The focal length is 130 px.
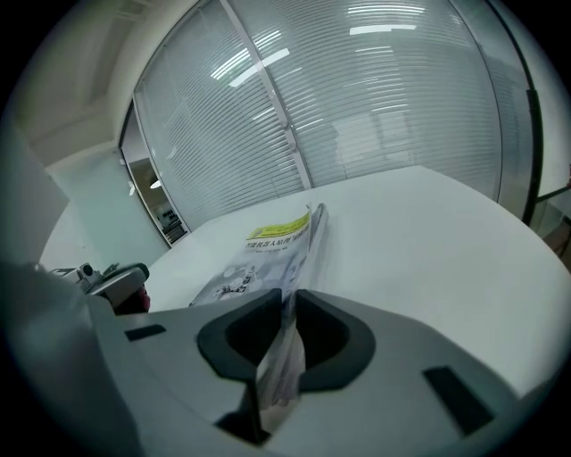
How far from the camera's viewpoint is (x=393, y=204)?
234 mm

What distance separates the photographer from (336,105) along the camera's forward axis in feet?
1.25

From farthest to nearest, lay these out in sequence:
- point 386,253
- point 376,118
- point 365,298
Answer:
point 376,118 > point 386,253 > point 365,298

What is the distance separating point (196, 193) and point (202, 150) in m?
0.29

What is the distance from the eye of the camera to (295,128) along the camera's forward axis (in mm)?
468

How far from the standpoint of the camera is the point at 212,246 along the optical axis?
15.96 inches

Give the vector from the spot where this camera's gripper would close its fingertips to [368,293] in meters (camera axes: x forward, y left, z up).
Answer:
(0.012, -0.090, -0.017)

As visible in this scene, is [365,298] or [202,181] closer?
[365,298]

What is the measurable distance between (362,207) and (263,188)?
50.0 centimetres

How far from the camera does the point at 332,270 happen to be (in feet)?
0.55

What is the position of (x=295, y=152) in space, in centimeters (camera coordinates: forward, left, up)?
(51.0, -3.2, 29.9)

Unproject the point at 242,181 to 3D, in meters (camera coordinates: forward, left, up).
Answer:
(0.671, 0.241, 0.231)

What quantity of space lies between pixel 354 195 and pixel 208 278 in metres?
0.41

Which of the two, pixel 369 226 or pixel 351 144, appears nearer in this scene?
pixel 369 226

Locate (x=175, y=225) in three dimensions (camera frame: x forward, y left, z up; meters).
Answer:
(1.765, 1.777, 0.002)

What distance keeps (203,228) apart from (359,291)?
0.82 meters

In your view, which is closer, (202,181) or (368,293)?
(368,293)

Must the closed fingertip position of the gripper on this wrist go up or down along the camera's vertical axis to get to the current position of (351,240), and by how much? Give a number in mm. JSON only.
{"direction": "up", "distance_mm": 29}

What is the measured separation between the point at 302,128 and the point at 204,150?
558mm

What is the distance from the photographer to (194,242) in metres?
0.54

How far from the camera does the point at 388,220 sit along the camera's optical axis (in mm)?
202

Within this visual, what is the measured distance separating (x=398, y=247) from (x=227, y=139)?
2.520ft

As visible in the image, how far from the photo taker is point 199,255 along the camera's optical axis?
0.38 metres

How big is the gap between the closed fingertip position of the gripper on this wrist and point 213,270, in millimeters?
234

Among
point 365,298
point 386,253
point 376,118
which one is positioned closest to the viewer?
point 365,298

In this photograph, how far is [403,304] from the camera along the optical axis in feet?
0.30

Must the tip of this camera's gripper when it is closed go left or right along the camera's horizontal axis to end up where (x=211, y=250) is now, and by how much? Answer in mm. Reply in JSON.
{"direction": "left", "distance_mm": 233}
